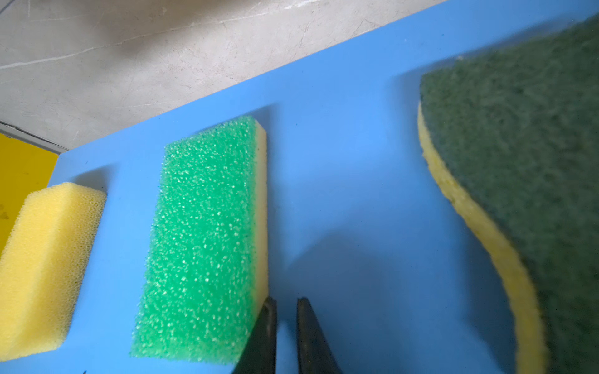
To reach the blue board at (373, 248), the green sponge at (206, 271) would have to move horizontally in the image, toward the right.
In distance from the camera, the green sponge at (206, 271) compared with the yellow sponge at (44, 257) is closer.
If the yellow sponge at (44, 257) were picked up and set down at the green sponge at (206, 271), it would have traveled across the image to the right.
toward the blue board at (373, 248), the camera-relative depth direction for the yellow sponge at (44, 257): closer
